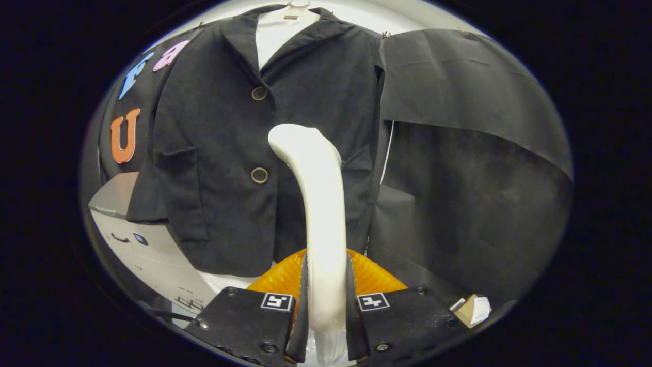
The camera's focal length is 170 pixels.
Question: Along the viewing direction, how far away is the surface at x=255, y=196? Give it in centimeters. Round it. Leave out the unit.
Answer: 20

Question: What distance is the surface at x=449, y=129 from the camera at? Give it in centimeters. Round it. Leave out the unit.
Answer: 49

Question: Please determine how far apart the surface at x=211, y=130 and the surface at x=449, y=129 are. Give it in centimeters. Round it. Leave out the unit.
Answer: 72

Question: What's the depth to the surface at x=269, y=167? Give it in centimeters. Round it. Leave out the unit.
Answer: 20

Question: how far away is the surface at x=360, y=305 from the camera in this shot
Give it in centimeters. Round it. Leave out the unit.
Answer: 6

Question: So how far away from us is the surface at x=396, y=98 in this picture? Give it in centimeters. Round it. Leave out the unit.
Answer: 67

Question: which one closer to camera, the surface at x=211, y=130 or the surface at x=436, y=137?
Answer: surface at x=211, y=130

